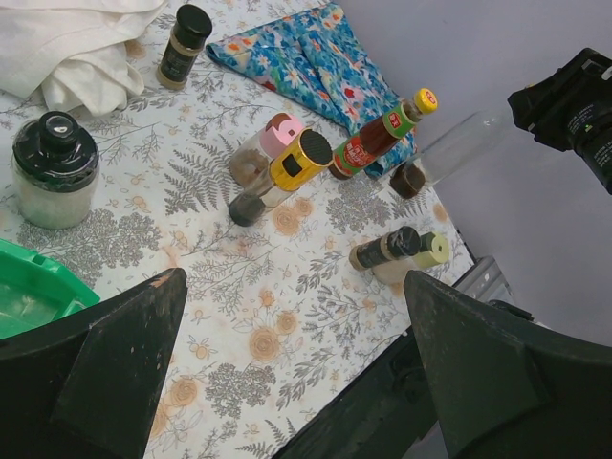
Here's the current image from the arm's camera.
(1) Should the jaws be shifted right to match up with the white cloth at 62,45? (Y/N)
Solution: N
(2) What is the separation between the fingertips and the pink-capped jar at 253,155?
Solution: 33.7 centimetres
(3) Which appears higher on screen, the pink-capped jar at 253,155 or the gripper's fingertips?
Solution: the pink-capped jar at 253,155
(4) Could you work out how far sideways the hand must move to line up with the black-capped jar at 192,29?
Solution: 11.9 centimetres left
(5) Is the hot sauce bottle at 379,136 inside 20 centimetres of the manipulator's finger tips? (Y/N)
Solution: N
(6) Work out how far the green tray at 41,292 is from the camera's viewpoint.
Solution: 33.3 centimetres
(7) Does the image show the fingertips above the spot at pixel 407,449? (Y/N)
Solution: Y
